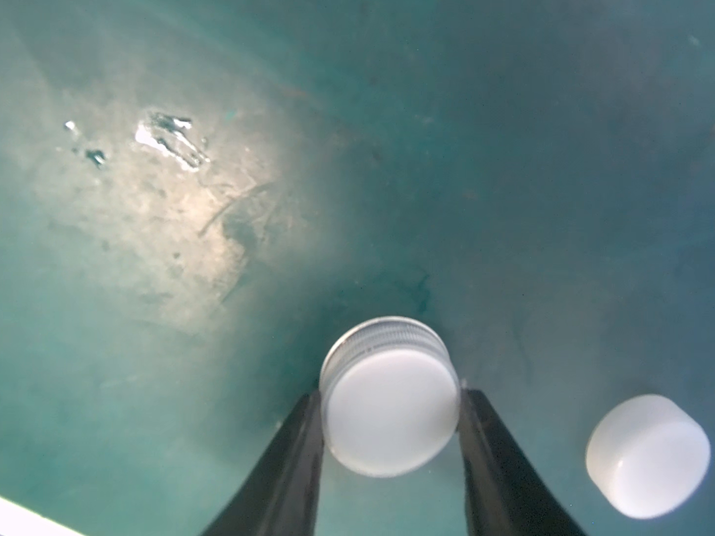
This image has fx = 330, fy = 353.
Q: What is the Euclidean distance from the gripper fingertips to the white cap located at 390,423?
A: Estimated at 0.7 centimeters.
